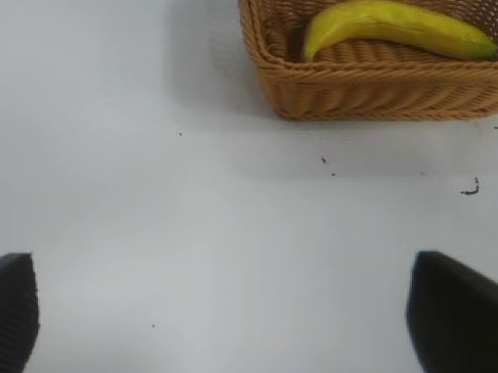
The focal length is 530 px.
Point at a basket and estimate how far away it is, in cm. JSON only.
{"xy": [359, 80], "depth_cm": 32.7}
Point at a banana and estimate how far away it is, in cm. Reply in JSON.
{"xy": [418, 27], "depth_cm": 41.2}
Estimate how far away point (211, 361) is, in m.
0.288
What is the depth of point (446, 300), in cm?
10.6
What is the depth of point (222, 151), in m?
0.372
